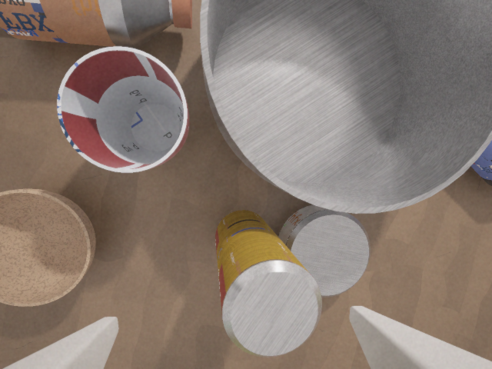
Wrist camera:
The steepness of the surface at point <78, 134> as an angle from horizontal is 89 deg.
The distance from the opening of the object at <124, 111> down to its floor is 9.1 cm.
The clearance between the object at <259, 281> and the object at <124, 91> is 6.9 cm.
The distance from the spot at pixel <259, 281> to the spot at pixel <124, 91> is 17.2 cm.
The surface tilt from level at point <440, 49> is 87 deg.
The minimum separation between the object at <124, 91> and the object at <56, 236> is 5.5 cm.
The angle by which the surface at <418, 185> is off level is 90 deg.
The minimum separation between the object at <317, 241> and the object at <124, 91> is 12.1 cm.
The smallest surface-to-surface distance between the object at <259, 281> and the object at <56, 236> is 9.8 cm.
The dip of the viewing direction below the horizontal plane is 80 deg.
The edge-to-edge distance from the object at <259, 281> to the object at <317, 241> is 1.0 cm.
